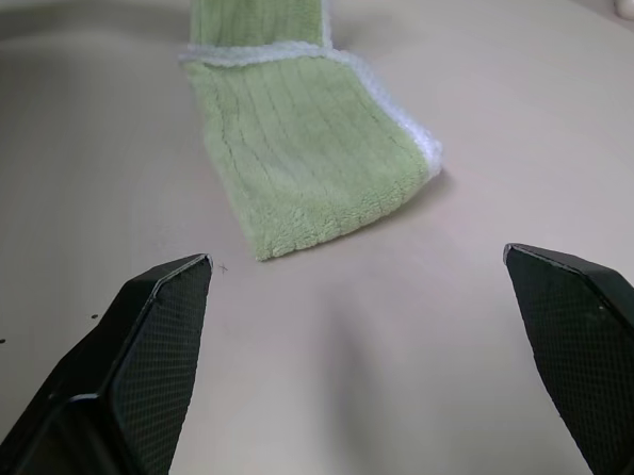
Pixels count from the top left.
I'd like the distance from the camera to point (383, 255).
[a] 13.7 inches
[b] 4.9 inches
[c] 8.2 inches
[c] 8.2 inches
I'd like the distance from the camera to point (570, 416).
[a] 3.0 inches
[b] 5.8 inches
[a] 3.0 inches
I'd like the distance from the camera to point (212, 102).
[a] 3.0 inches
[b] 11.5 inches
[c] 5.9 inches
[b] 11.5 inches
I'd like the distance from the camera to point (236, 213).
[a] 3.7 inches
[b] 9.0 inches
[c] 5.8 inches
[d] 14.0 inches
[b] 9.0 inches
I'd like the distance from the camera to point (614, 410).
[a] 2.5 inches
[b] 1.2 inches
[a] 2.5 inches
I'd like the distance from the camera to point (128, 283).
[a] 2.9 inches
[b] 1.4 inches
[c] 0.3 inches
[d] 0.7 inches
[a] 2.9 inches
